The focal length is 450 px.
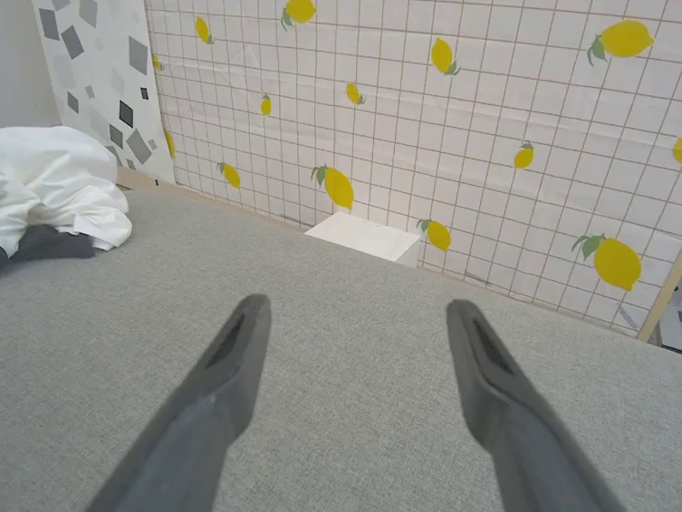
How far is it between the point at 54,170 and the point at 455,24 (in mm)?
672

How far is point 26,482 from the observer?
0.238 meters

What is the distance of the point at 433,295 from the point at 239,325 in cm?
33.0

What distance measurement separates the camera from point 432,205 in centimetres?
94.6

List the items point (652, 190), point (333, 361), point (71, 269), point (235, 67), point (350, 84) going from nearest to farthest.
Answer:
point (333, 361), point (71, 269), point (652, 190), point (350, 84), point (235, 67)

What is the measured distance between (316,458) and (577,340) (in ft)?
0.794

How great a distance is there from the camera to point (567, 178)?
30.97 inches

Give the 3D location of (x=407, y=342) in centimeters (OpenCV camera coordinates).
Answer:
(5.2, 6.7, 34.7)

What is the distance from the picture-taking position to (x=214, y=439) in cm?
7.9

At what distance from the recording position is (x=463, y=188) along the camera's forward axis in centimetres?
89.6

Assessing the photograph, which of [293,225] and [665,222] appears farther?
[293,225]

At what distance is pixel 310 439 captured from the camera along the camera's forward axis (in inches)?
10.37

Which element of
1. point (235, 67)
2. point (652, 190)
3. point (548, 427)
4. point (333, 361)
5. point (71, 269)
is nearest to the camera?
point (548, 427)

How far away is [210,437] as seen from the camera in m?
0.079

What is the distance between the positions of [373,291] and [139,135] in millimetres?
1193

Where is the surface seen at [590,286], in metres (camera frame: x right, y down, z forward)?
(0.473, 0.059, 0.841)

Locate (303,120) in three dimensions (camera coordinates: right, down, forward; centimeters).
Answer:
(-8.3, -30.6, 102.3)

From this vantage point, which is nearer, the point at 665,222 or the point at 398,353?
the point at 398,353

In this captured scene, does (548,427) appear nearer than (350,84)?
Yes

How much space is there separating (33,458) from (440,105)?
0.809 meters

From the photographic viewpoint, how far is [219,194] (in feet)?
4.211

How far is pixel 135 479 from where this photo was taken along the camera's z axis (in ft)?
0.209

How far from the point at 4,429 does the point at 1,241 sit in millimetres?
209
